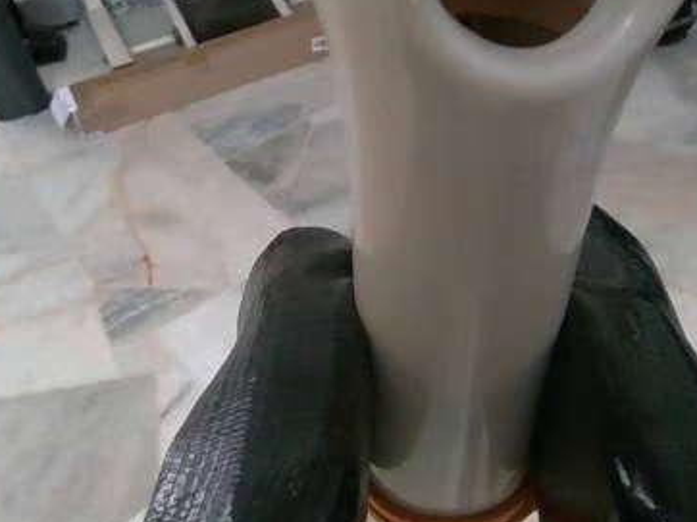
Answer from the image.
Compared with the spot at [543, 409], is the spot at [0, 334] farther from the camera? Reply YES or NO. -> YES
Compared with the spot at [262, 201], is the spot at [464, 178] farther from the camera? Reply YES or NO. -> NO
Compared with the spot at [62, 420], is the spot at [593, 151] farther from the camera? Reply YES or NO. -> NO
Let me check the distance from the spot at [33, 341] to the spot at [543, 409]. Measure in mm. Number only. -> 1212
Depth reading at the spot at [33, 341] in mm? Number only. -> 1189
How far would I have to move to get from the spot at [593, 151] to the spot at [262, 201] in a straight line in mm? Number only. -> 1300
